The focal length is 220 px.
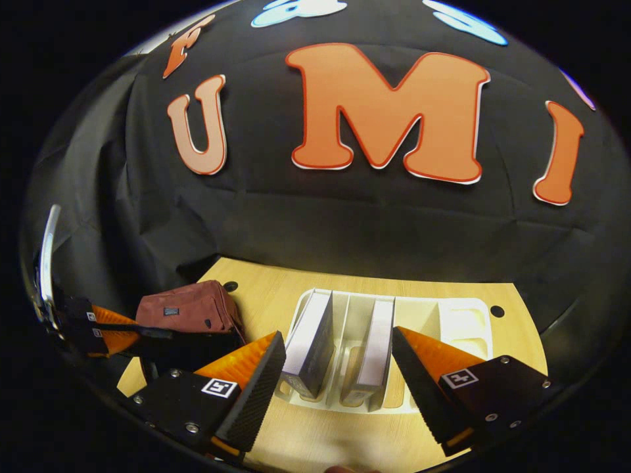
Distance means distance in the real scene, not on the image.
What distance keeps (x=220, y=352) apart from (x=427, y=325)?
16.81 inches

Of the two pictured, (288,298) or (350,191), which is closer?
(350,191)

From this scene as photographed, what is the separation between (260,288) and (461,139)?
0.667 metres

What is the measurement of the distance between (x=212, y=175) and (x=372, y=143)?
0.405 m

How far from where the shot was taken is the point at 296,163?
0.405 m

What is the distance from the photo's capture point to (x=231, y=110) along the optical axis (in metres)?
0.361

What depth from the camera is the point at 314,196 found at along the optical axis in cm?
45.4

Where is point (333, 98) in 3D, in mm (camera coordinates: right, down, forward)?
(27, -276, 297)

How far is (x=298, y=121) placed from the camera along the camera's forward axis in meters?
0.348

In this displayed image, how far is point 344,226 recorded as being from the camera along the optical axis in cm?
49.0

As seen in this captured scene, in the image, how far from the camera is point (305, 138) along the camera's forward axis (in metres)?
0.363

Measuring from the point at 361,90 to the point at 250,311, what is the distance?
63.6cm

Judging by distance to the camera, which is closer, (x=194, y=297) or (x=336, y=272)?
(x=194, y=297)

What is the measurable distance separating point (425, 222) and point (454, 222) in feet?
0.223

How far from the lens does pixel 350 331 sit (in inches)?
15.94

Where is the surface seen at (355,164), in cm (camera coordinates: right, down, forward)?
(7.3, -15.5, 37.3)

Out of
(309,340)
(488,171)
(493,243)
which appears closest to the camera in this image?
(309,340)

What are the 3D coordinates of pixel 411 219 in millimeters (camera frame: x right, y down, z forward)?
(206, -42, 422)

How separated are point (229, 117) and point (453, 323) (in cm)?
63.7

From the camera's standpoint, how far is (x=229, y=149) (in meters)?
0.427

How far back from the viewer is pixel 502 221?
13.15 inches

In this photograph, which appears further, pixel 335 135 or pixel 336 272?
pixel 336 272

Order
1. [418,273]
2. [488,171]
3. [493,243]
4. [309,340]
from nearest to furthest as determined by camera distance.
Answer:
[309,340] < [488,171] < [493,243] < [418,273]
